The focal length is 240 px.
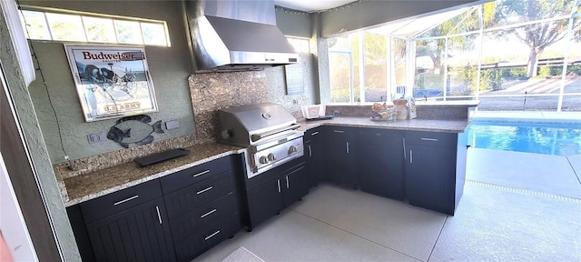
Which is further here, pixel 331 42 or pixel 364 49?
pixel 364 49

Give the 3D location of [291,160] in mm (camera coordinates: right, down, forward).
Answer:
(15, 334, 2689)

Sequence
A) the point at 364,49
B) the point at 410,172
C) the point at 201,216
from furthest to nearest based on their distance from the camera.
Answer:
1. the point at 364,49
2. the point at 410,172
3. the point at 201,216

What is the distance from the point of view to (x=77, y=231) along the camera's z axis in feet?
4.85

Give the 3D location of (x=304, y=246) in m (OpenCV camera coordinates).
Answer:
(0.13, 1.03, 2.12)

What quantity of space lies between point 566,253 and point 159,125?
351 cm

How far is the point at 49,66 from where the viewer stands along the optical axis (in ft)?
5.65

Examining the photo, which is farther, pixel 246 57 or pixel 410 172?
pixel 410 172

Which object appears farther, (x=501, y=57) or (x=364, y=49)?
(x=501, y=57)

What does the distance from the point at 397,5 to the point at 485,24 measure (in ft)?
21.9

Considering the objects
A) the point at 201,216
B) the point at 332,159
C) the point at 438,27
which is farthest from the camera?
the point at 438,27

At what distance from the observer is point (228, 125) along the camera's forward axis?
2494 mm

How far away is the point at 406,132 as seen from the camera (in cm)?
253

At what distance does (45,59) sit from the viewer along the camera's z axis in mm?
1709

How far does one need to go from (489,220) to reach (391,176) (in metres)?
0.93

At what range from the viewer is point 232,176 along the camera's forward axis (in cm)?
224

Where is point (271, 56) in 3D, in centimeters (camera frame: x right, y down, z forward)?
(-18, -73, 235)

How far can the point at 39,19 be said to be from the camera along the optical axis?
1692mm

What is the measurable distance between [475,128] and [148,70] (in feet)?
23.8

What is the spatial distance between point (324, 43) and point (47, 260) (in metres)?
3.93

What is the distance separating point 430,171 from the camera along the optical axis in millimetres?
2443

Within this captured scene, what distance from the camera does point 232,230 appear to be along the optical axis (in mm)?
2281

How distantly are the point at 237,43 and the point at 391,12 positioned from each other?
210 centimetres
